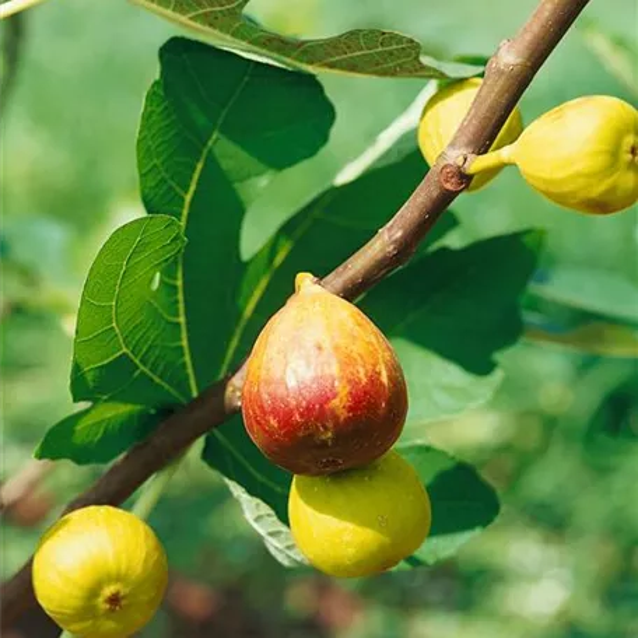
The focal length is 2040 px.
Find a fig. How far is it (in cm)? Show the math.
Pixel: (322, 385)
Edge pixels: (307, 273), (333, 470)
Apparent size = √((333 - 307)² + (470 - 273)²) = 199 px
True size ≈ 5.1 cm
Distance = focal length · true size / apparent size = 2040 · 5.1 / 199 = 52.3 cm
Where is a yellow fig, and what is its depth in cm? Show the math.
Pixel: (360, 516)
Edge pixels: (293, 533), (428, 500)
Apparent size = √((428 - 293)² + (533 - 500)²) = 139 px
True size ≈ 3.7 cm
Distance = focal length · true size / apparent size = 2040 · 3.7 / 139 = 54.3 cm
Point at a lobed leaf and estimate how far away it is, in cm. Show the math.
Pixel: (220, 172)
Edge pixels: (192, 393), (234, 55)
Apparent size = √((234 - 192)² + (393 - 55)²) = 341 px
True size ≈ 10.9 cm
Distance = focal length · true size / apparent size = 2040 · 10.9 / 341 = 65.2 cm
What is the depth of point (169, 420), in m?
0.642
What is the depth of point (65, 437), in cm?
63.4
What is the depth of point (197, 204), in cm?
66.0
